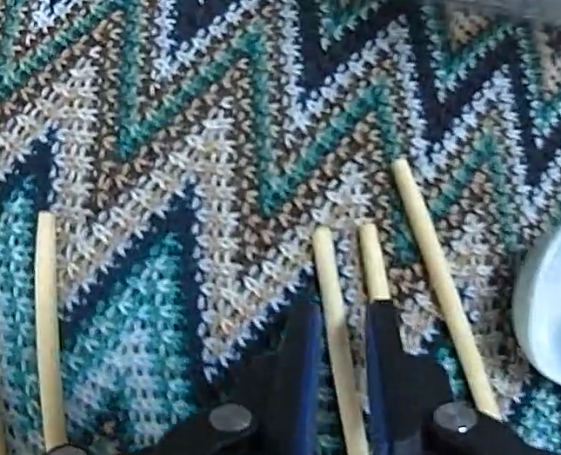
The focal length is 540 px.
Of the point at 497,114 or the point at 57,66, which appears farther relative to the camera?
the point at 497,114

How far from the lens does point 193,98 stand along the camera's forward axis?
0.459ft

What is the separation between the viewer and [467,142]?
15.8cm

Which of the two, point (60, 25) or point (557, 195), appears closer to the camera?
point (60, 25)

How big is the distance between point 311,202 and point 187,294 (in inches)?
1.62

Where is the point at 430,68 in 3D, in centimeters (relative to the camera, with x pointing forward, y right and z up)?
(15.9, 4.7, 5.0)

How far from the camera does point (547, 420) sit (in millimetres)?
149

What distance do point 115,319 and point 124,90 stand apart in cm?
5.9

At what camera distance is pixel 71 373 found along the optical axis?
12.3 cm

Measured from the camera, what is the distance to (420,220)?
0.478ft

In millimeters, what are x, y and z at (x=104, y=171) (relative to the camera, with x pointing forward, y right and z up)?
(132, -45, 14)

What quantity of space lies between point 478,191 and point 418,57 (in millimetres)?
47

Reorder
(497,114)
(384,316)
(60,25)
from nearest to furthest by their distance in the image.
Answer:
(384,316)
(60,25)
(497,114)

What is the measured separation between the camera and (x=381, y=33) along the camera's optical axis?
0.16m

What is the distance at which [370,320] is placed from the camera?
0.370 ft

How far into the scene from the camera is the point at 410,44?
0.16m

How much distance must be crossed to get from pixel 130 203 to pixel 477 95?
113 millimetres

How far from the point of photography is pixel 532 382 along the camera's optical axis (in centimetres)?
15.0

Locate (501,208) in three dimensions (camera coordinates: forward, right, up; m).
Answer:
(0.157, 0.069, 0.005)

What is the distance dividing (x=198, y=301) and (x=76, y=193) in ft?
0.14

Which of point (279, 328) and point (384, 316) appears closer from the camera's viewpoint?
point (384, 316)

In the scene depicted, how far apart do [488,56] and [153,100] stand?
0.11 m

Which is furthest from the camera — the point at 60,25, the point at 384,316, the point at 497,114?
the point at 497,114
